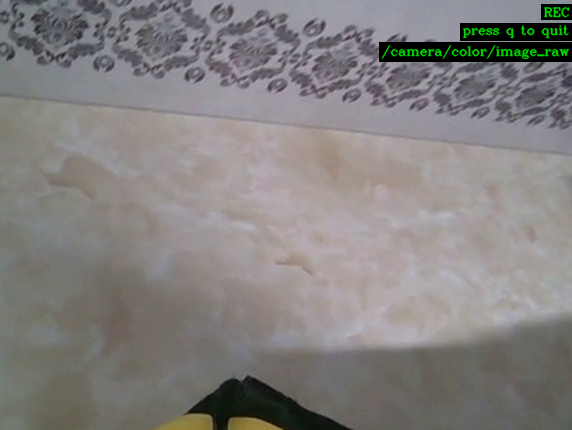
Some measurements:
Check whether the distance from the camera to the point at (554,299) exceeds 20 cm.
yes
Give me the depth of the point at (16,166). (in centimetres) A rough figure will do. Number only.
36
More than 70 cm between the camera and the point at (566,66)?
no
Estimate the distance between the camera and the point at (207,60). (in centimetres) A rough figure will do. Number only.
38
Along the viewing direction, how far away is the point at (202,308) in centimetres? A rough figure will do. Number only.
37
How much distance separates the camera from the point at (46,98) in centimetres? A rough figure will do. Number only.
38
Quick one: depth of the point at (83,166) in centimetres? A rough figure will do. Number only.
38
